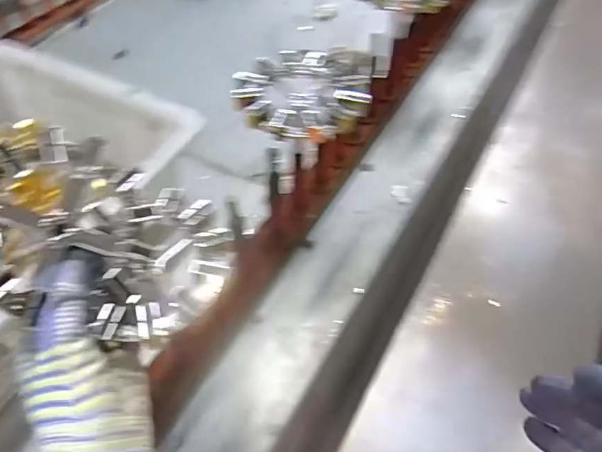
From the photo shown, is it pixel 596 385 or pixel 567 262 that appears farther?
pixel 567 262

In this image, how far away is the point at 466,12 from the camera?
871 mm

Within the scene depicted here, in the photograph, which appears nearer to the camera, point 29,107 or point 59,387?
point 59,387

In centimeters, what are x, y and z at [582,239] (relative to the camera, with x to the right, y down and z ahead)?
(42.8, 1.9, 77.8)

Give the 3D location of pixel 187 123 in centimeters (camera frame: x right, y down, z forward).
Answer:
(-12.5, -11.3, 53.8)

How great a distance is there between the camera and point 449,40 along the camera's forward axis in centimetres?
82.6

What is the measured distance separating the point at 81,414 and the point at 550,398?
26.5 cm

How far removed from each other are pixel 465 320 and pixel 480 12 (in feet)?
1.75

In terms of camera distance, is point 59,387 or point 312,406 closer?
point 59,387

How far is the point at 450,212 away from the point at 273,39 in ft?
1.40

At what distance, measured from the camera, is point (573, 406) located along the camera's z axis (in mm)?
298

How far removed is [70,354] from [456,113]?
2.061ft

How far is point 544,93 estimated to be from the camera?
100.8cm

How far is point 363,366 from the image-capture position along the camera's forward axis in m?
0.67

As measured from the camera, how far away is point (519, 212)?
84.2cm

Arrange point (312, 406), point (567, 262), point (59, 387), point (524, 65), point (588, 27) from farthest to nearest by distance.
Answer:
point (588, 27) > point (524, 65) > point (567, 262) > point (312, 406) > point (59, 387)

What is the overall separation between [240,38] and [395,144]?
36.5 cm

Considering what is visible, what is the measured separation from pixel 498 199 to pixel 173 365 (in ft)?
2.05

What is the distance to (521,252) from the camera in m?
0.80

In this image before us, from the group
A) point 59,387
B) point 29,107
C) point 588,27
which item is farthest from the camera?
point 588,27

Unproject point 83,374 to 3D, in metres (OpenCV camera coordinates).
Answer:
(-0.117, 0.079, 0.273)

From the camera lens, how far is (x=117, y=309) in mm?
330

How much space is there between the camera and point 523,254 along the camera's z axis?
797 millimetres
